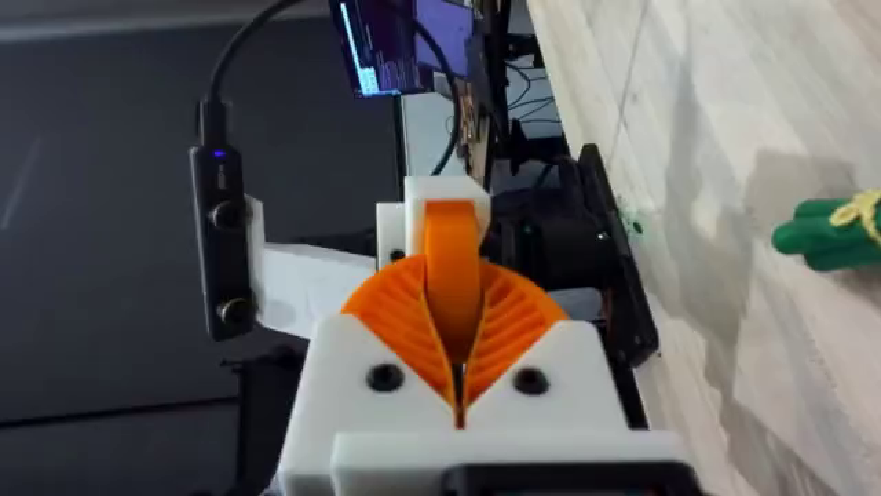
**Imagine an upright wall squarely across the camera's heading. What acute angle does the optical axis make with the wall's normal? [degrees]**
2

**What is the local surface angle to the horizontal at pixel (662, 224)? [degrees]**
0

